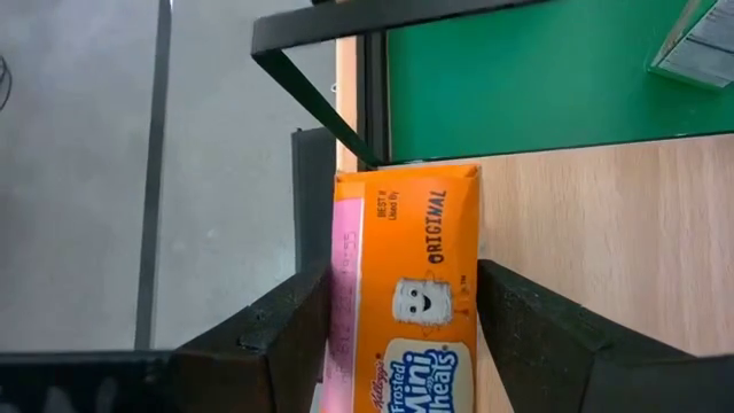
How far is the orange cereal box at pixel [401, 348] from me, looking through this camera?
0.087 m
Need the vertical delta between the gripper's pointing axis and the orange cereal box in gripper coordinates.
0.005 m down
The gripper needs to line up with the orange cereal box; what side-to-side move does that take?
0.003 m left
